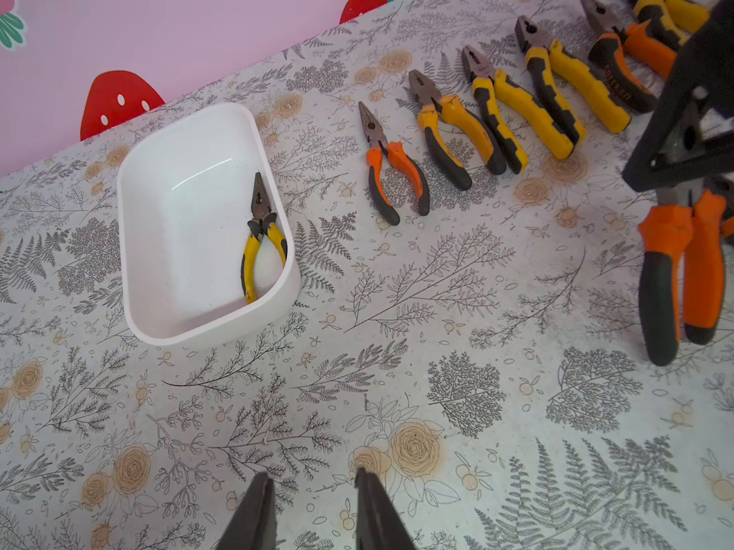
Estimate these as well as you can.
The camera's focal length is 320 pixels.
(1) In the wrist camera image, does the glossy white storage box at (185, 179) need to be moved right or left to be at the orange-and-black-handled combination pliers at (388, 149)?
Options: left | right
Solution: right
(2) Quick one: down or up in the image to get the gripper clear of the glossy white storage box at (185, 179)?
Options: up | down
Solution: down
